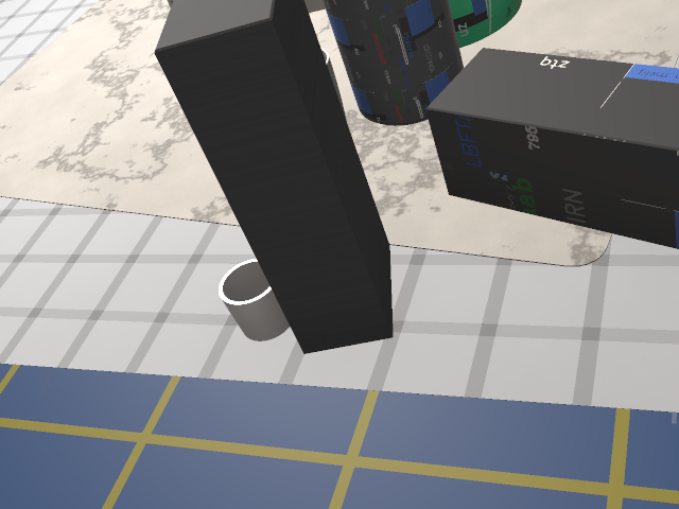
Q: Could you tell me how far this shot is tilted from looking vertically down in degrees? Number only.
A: 50
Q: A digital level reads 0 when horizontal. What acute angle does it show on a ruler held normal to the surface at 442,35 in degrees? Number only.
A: 0
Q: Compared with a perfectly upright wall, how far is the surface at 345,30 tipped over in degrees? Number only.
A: 0
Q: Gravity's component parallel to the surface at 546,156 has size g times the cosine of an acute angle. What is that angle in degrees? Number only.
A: 0
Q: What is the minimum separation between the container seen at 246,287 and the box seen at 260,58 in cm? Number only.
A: 0.5
